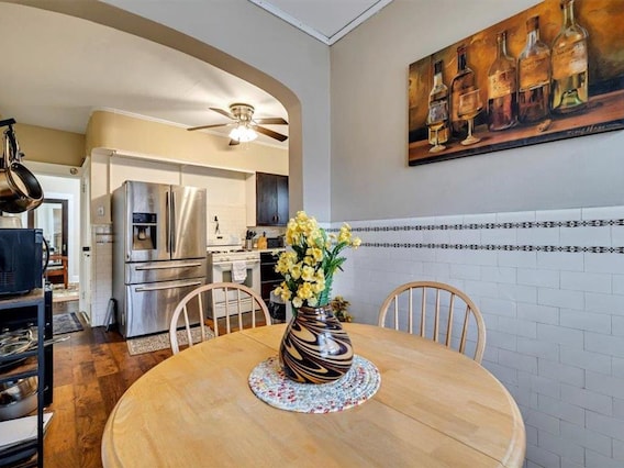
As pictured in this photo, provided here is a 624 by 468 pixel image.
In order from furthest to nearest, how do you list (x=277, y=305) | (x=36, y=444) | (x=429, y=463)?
(x=277, y=305) → (x=36, y=444) → (x=429, y=463)

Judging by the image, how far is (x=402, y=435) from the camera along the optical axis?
635 millimetres

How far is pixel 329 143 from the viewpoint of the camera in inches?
91.6

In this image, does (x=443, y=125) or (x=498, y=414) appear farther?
(x=443, y=125)

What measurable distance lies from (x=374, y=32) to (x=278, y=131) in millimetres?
2560

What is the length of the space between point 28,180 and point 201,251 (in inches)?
86.5

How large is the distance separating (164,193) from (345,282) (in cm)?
247

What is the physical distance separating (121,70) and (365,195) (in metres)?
2.50

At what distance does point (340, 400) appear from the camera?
2.53 ft

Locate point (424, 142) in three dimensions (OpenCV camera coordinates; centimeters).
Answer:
(65, -52, 173)

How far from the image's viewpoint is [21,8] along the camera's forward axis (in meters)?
1.99

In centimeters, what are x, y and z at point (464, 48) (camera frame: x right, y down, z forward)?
(79, -96, 157)

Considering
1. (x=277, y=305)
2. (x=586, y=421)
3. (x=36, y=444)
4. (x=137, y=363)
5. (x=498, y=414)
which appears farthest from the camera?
(x=277, y=305)

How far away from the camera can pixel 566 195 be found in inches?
49.8

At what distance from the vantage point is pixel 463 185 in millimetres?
1599

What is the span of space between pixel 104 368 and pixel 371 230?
98.5 inches

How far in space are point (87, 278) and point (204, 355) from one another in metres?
3.93

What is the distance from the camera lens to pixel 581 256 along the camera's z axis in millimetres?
1215

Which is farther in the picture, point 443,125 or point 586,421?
point 443,125

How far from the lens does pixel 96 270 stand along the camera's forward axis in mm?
3725

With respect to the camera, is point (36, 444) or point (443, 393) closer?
point (443, 393)

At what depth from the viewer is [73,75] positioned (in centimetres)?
285

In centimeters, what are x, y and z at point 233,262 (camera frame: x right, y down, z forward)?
(-105, 37, 409)
